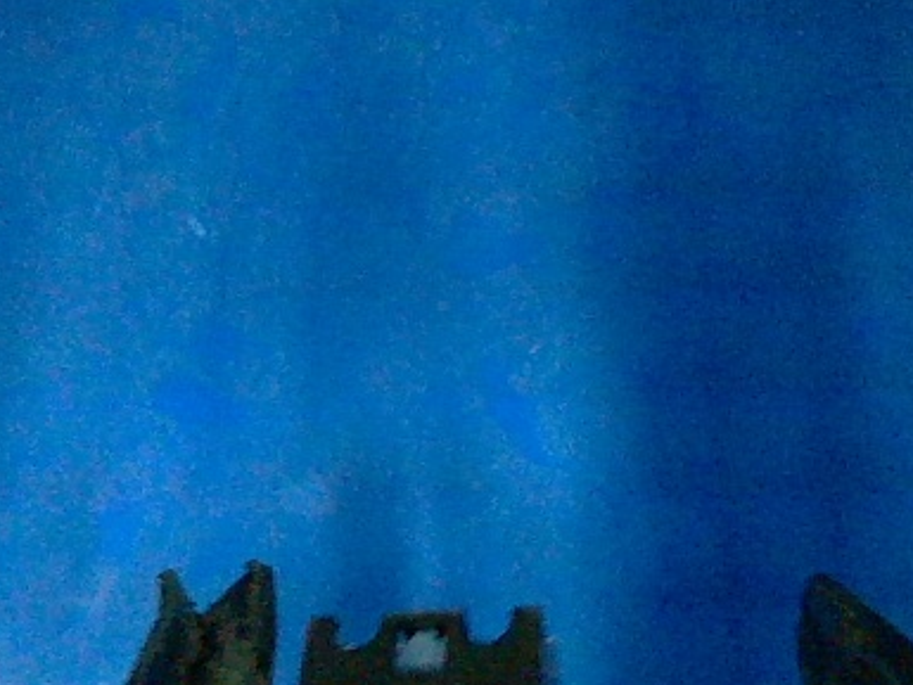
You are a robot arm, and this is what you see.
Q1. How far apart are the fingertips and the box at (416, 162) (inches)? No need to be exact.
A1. 7

